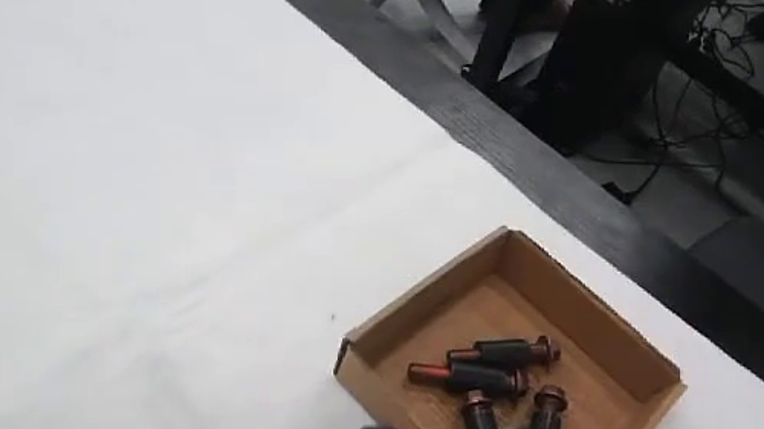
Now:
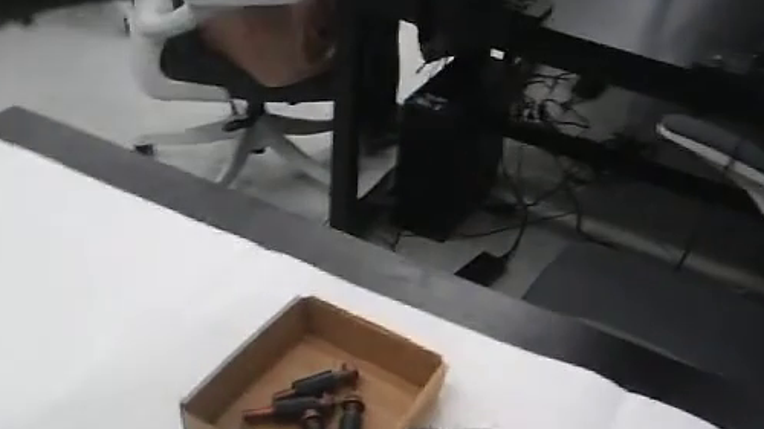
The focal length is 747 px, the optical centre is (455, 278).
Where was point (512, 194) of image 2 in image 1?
[655, 127]
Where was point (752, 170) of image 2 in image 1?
out of view
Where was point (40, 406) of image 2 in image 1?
[153, 279]
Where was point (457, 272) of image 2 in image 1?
hidden
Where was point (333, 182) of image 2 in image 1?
[478, 55]
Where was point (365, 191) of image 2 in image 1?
[504, 76]
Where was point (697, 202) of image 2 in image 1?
out of view
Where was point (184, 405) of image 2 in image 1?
[350, 342]
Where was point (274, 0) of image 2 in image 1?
out of view
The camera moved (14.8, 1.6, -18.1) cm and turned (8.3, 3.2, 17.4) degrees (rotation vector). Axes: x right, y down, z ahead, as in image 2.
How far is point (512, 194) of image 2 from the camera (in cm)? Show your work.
Match in image 1: (655, 127)
Lens distortion: small
Without the rotation = (655, 127) rotated by (-8.3, -3.2, -17.4) degrees = (571, 192)
Shift in x = 571 - 512 = 59 px
Pixels from centre = 571 - 455 = 116 px
Depth = (focal length * move right - pixels from centre * move ahead) / shift = (747 * 14.8 - 116 * (-18.1)) / 59 = (11055.6 - (-2099.6)) / 59 = 13155.2 / 59 = 223.0 cm
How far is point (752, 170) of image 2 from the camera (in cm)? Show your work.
Match in image 1: out of view, so can't triangulate
Depth by eye ≈ 126.9 cm
